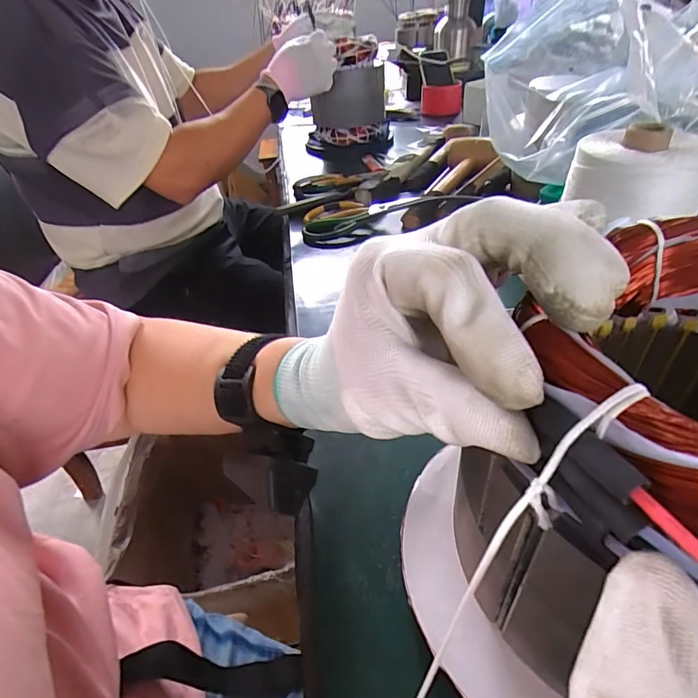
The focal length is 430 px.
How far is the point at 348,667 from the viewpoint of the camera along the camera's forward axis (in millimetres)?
235

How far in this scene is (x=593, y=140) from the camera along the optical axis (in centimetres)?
36.5

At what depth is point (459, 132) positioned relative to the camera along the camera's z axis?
0.800 m

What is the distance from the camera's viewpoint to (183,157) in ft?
2.130

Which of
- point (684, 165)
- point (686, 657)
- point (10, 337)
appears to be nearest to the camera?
point (686, 657)

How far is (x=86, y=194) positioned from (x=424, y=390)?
0.755 metres

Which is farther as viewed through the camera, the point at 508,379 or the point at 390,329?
the point at 390,329

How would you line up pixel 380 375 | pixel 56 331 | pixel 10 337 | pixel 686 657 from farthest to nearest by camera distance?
pixel 56 331
pixel 10 337
pixel 380 375
pixel 686 657

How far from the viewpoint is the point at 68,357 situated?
0.273 m

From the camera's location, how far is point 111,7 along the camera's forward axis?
73.2 cm

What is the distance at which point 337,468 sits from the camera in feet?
1.069

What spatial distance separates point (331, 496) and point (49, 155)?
2.262ft

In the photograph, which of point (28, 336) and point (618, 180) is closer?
point (28, 336)

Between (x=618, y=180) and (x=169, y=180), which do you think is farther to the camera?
(x=169, y=180)

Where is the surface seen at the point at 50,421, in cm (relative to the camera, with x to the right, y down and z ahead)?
(-18.7, 4.6, 27.2)

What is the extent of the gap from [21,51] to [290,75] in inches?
16.82

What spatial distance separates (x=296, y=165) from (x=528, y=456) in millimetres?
1214

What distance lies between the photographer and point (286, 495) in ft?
0.828

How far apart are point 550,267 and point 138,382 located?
281mm

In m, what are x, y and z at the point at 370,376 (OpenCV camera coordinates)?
(0.008, 0.011, 0.166)

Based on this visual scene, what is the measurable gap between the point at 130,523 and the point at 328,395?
24.35 inches

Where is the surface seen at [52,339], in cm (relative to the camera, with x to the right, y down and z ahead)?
(-18.1, -0.6, 26.5)

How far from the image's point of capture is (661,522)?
0.094 metres
